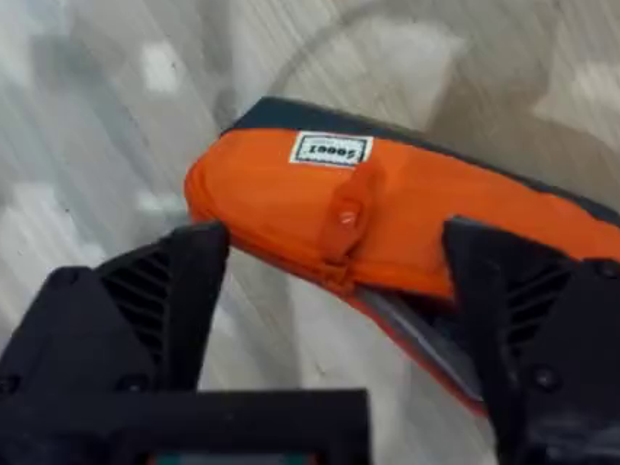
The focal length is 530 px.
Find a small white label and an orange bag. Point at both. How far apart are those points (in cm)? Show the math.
Small white label: pixel (333, 150), depth ~ 24.7 cm
Orange bag: pixel (333, 191), depth ~ 22.4 cm
Gap in the image plane ~ 1.9 cm
Depth gap = 24.7 - 22.4 = 2.3 cm
Distance = sqrt(gap in the image plane**2 + depth gap**2) = sqrt(1.9**2 + 2.3**2) = 3.0 cm
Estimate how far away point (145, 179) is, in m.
0.325
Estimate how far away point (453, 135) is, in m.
0.276
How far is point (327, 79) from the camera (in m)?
0.281
